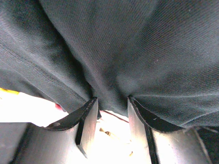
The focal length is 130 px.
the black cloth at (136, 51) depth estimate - 3.3in
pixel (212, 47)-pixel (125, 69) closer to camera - pixel (212, 47)
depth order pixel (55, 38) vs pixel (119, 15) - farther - pixel (55, 38)
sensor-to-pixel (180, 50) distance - 2.8in
